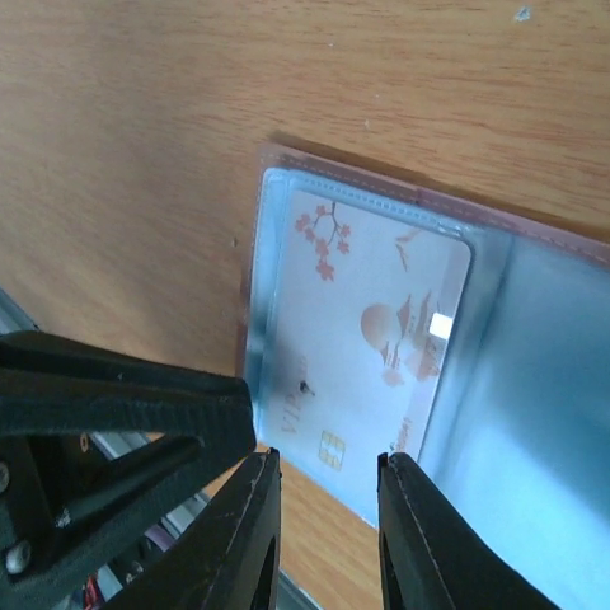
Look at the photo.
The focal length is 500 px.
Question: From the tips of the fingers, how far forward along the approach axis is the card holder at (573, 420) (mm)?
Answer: 11 mm.

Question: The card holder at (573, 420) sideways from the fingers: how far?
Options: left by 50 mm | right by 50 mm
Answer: right by 50 mm

